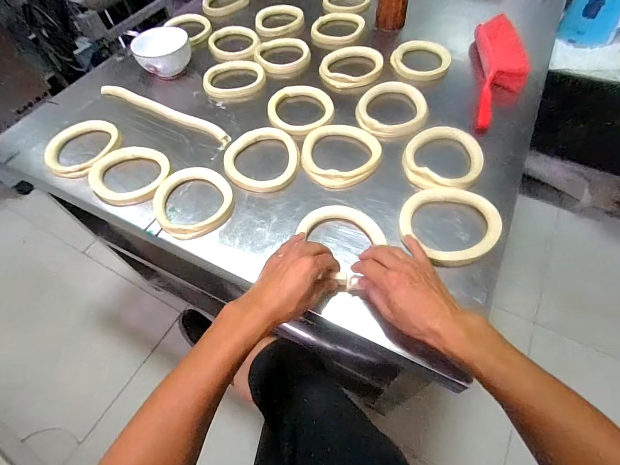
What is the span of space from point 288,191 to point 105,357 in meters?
1.260

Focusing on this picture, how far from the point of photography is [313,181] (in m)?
0.608

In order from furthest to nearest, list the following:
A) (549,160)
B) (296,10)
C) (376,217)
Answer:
(549,160)
(296,10)
(376,217)

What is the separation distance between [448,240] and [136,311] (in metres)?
1.329

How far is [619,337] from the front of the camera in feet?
4.281

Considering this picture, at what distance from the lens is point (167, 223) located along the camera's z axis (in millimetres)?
560

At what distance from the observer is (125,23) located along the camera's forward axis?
85.22 inches

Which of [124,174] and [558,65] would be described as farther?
[558,65]

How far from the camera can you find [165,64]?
0.815 metres

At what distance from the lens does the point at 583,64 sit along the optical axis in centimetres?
114.0

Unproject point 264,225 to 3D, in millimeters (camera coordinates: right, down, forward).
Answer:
(-77, -12, 564)

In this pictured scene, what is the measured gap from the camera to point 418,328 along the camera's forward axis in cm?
38.1

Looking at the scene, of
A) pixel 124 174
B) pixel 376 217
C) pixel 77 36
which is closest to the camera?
pixel 376 217

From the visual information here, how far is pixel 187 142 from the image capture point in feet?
2.283

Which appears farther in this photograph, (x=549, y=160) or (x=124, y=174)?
(x=549, y=160)

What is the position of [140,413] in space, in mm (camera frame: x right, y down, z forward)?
(-164, 175, 318)

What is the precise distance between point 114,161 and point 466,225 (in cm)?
67.1

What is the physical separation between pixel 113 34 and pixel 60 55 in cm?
39.0

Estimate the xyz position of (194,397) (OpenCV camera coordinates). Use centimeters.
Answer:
(-11.5, 16.4, 32.8)

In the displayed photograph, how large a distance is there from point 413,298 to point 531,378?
0.443 feet

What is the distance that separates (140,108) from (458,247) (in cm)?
71.9

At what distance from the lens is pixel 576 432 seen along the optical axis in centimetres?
29.2

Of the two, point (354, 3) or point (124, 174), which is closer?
point (124, 174)
